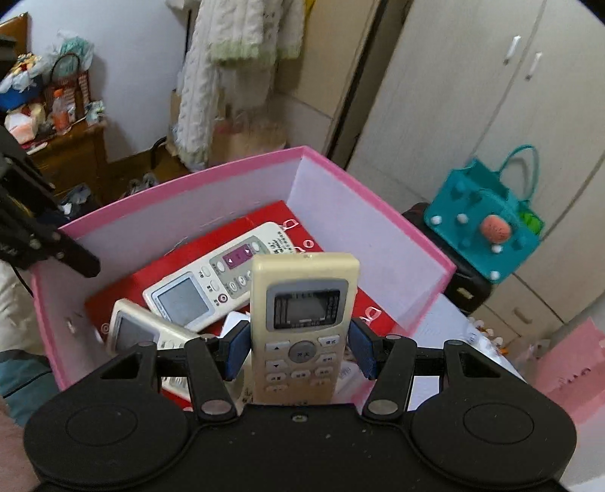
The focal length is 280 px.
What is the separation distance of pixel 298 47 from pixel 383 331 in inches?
41.13

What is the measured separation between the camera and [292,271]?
0.349 ft

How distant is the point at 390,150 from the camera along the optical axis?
0.849 m

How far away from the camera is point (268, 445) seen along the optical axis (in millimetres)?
46

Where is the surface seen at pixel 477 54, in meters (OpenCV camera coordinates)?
(0.493, -0.574, 0.496)

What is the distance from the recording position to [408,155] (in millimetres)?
820

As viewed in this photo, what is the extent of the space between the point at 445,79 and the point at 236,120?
802 mm

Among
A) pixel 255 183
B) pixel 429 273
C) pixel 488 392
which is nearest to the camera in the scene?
pixel 488 392

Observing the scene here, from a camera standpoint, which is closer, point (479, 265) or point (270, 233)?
point (270, 233)

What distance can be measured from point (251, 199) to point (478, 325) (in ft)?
3.481

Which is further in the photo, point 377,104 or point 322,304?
point 377,104

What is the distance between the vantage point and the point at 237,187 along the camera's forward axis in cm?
26.2

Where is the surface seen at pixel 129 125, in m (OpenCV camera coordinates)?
(-0.873, -0.711, 1.136)

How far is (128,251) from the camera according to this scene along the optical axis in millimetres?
208

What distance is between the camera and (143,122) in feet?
3.901

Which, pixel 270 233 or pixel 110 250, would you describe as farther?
pixel 270 233

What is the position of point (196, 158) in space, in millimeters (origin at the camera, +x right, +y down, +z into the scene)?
(-311, -317, 779)

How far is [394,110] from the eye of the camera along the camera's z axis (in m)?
0.761

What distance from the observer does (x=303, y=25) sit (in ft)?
2.541

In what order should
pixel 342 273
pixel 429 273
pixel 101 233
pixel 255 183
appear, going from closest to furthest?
pixel 342 273 < pixel 101 233 < pixel 429 273 < pixel 255 183

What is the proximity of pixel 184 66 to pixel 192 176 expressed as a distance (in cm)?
124.6

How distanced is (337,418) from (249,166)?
24.0cm

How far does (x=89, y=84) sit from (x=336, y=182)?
4.319 ft
